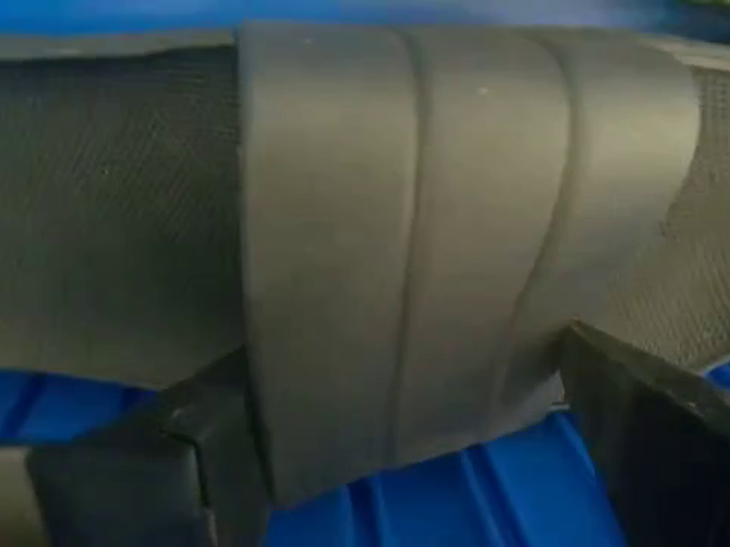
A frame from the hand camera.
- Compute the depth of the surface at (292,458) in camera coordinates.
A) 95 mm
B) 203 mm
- A) 95 mm
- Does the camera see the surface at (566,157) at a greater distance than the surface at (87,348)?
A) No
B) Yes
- A) No
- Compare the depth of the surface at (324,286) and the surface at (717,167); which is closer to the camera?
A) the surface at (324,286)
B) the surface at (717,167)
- A) the surface at (324,286)
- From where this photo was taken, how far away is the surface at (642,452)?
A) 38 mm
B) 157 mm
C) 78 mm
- C) 78 mm
